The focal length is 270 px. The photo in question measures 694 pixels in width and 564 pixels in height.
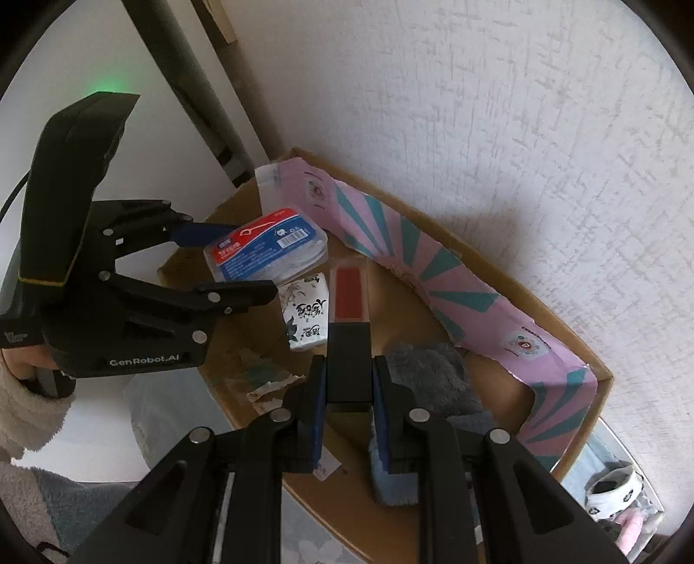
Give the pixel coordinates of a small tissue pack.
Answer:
(306, 317)

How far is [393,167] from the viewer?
17.5 cm

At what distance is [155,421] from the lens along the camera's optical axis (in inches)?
8.98

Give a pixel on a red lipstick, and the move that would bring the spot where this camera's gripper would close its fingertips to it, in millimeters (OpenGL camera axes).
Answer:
(348, 295), offset (1, 34, 1)

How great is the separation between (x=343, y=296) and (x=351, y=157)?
13.2 centimetres

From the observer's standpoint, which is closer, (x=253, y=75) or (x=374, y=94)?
(x=374, y=94)

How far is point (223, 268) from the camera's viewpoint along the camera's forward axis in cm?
14.8

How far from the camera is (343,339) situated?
0.381 feet

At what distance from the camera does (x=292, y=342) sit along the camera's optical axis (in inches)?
9.17

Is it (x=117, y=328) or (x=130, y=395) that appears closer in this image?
(x=117, y=328)

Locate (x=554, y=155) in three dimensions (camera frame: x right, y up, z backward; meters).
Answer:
(0.092, 0.060, -0.079)

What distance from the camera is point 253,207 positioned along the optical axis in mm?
232

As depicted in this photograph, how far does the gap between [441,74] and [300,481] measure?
231 millimetres

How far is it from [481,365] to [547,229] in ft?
0.452

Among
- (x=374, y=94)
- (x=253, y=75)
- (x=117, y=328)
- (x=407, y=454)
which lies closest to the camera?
(x=407, y=454)

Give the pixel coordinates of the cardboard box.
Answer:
(564, 330)

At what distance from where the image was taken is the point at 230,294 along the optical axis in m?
0.135

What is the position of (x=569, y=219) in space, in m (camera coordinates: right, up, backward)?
(0.109, 0.035, -0.092)

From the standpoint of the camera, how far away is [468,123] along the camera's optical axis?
107mm

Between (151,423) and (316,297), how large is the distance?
10.13 inches

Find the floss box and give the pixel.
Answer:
(267,250)
